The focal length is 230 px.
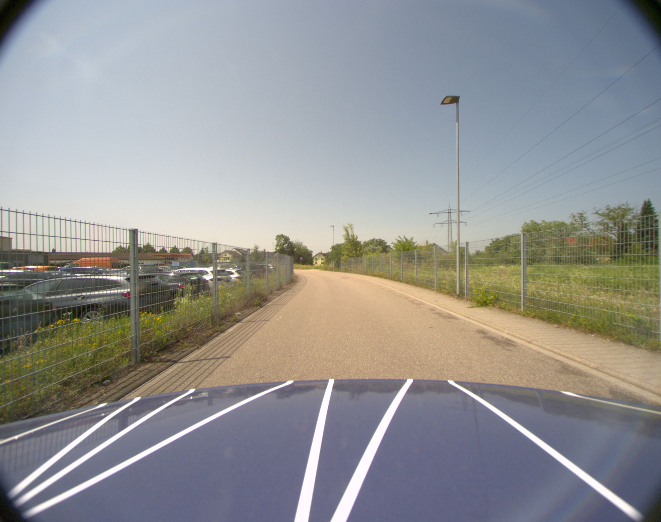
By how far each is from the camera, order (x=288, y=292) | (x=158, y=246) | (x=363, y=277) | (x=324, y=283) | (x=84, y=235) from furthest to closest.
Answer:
(x=363, y=277), (x=324, y=283), (x=288, y=292), (x=158, y=246), (x=84, y=235)

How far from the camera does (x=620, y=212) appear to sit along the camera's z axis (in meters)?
53.4

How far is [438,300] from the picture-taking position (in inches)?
354

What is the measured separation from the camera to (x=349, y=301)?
942 cm

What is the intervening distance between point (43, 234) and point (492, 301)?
9292 mm

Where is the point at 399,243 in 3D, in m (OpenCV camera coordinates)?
(9.37, -2.84, 32.00)

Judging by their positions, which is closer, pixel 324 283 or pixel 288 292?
pixel 288 292

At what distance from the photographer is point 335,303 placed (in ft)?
30.2

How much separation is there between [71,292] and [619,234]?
8096 millimetres

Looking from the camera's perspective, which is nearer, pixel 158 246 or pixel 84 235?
pixel 84 235

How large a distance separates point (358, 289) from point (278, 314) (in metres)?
6.50

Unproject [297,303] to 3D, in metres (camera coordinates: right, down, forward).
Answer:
(-1.39, 1.65, 9.54)

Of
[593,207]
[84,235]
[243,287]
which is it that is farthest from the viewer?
[593,207]

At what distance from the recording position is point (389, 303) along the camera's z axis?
8771 millimetres

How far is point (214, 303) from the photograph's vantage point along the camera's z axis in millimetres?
7131

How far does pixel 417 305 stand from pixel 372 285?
7026 millimetres

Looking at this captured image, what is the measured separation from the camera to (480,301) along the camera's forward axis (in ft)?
22.8

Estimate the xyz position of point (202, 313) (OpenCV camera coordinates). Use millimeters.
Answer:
(-3168, 1224, 5680)

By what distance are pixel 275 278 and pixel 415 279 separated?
8.21 m

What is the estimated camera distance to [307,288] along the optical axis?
14737mm

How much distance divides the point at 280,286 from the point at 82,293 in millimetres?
10980

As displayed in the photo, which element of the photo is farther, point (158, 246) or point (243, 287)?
point (243, 287)

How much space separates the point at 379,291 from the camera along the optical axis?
483 inches
